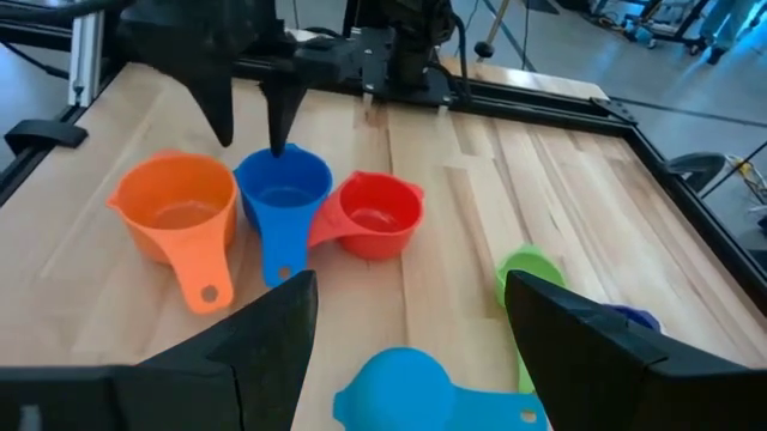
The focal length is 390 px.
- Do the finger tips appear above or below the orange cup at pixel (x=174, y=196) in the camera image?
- The finger tips appear below the orange cup at pixel (x=174, y=196) in the camera image.
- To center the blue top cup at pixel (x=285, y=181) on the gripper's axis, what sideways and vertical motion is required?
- You'd move 4.1 inches left and 1.7 inches down.
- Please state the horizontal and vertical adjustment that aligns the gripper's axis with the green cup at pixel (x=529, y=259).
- The sideways and vertical offset from the gripper's axis to the green cup at pixel (x=529, y=259) is 4.8 inches right and 4.0 inches down.
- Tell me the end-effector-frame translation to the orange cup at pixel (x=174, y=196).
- Move 7.6 inches left, 1.8 inches down and 9.1 inches forward.
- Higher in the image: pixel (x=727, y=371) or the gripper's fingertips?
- The gripper's fingertips are higher in the image.
